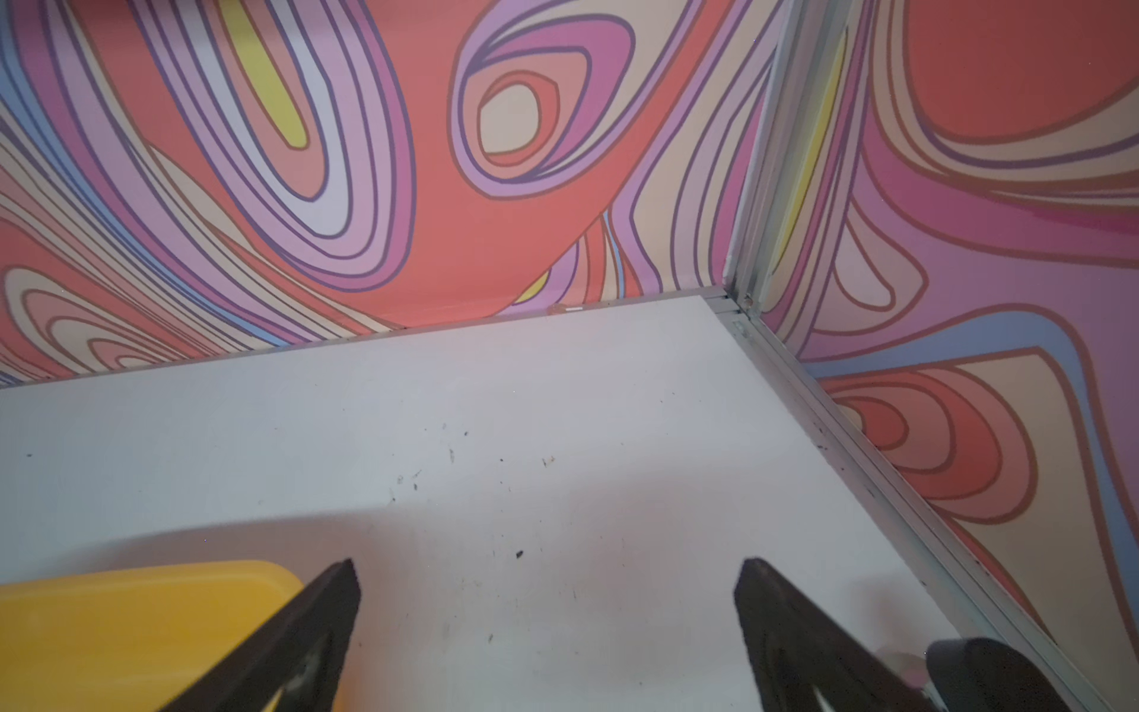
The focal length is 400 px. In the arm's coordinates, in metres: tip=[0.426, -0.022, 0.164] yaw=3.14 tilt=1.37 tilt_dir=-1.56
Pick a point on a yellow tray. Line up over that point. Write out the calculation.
Yellow tray: at (141, 623)
Going straight down, the gripper lands: below the image
Error right in the image ≈ -0.216 m
Error up in the image ≈ 0.036 m
Image right, in the arm's axes = (cos(yaw), sin(yaw)) = (cos(3.14), sin(3.14)) = (-1.000, 0.002)
Image up, in the arm's axes = (-sin(yaw), cos(yaw)) = (-0.002, -1.000)
Move = error right · image right + error up · image up = -0.216 · (-1.000, 0.002) + 0.036 · (-0.002, -1.000) = (0.216, -0.036) m
Target = tip + move = (0.426, -0.022) + (0.216, -0.036) = (0.642, -0.058) m
Length of the move = √(0.216² + (-0.036)²) = 0.219 m
Lined up before moving (within 0.02 m)? 0.219 ≥ 0.02, so no
